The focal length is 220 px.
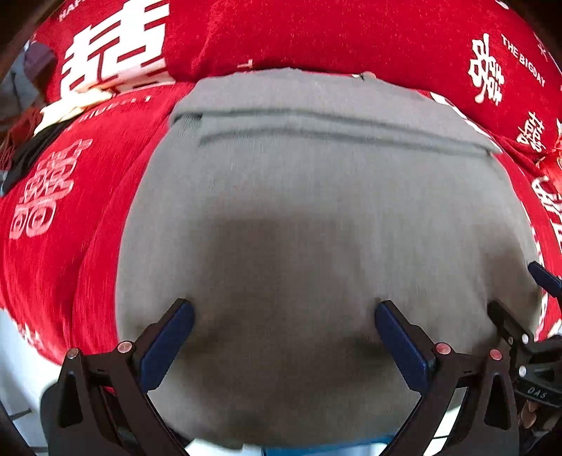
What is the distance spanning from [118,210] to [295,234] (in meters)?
0.135

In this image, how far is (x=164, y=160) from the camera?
14.7 centimetres

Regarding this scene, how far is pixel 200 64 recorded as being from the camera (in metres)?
0.307

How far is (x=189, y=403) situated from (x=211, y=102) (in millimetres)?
241

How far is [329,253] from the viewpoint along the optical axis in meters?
0.118

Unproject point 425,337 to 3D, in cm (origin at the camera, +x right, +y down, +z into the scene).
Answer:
(5.8, 4.0, 6.8)

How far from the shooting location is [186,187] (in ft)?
0.443

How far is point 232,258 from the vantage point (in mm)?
115

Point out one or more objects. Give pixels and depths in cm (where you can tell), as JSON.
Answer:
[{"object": "red printed cloth", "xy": [88, 218]}, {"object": "grey garment", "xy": [316, 218], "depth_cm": 12.7}]

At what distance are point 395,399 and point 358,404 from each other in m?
0.023

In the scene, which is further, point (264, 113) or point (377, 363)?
point (264, 113)

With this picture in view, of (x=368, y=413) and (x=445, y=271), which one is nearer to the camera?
(x=368, y=413)

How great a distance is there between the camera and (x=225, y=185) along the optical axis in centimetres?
13.6

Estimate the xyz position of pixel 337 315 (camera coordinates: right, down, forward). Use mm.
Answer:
(28, 39, 104)

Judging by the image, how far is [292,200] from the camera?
13.2 centimetres

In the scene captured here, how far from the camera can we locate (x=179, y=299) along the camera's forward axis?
0.315ft

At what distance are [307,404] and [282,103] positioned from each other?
0.225m

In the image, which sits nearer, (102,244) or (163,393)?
(163,393)
